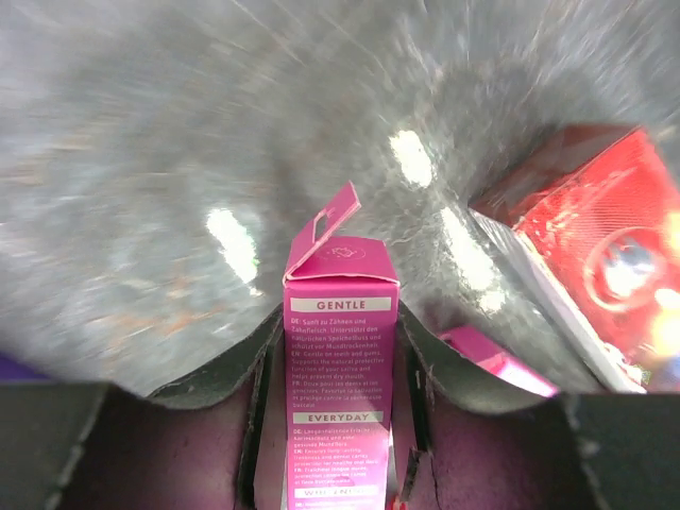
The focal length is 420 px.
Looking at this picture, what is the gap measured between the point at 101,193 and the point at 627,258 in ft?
0.685

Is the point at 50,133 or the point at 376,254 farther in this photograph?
the point at 50,133

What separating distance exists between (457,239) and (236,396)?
0.474ft

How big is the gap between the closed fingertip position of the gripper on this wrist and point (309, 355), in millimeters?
35

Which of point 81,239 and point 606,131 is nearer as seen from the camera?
point 606,131

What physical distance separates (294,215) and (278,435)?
0.325 ft

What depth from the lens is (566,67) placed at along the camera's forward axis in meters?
0.172

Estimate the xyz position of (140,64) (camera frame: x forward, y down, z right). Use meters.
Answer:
(0.155, -0.072, -0.077)

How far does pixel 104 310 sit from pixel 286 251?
84 mm

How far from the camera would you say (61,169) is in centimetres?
16.3

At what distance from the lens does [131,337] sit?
0.187 meters

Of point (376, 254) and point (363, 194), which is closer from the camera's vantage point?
point (376, 254)

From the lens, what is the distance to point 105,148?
0.163m

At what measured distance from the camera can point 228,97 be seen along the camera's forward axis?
16.2 cm

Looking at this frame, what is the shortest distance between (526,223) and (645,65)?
0.325 ft

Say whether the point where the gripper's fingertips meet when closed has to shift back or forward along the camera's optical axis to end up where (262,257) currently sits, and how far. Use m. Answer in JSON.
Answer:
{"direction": "forward", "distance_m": 0.033}

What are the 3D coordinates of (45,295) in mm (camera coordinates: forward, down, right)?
(177, 17, -130)

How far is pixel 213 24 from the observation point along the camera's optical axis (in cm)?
15.4

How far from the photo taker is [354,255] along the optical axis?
13.4 centimetres

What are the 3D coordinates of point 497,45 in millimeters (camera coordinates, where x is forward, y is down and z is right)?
(167, -86, 61)

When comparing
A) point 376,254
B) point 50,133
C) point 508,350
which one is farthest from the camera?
point 508,350

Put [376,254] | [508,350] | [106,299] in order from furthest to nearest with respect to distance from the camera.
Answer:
[508,350] > [106,299] > [376,254]

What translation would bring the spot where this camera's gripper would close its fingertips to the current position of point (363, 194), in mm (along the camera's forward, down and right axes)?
(30, -45, 9)

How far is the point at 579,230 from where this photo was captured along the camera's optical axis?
15.1 centimetres

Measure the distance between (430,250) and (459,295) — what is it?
0.028 metres

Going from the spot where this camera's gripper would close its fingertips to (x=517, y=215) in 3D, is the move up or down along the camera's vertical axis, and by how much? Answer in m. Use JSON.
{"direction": "up", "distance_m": 0.033}

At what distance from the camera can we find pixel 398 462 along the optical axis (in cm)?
10.8
